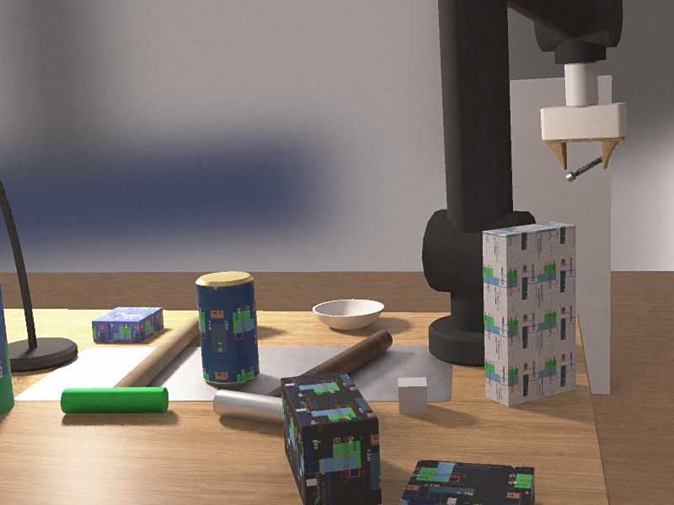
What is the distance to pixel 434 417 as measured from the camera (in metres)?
0.88

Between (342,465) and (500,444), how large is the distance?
18.7 cm

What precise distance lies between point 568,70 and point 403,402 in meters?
0.73

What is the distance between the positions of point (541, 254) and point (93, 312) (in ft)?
2.61

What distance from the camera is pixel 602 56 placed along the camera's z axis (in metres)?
1.37

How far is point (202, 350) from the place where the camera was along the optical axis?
1011 mm

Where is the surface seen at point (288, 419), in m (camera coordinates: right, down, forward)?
(-0.042, 0.144, 0.756)

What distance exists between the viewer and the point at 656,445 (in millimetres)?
2726

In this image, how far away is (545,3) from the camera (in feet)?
3.79

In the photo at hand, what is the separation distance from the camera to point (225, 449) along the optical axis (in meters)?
0.82

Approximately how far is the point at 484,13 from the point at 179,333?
55.4 cm

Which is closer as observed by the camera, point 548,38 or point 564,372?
point 564,372

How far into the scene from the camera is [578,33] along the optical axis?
1.33m

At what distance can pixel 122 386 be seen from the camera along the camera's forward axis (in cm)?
94.3

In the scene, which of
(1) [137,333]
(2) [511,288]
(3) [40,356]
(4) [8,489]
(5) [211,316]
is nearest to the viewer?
(4) [8,489]

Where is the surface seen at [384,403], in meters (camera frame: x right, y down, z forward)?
(0.050, 0.159, 0.923)

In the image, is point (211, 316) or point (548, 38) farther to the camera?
point (548, 38)
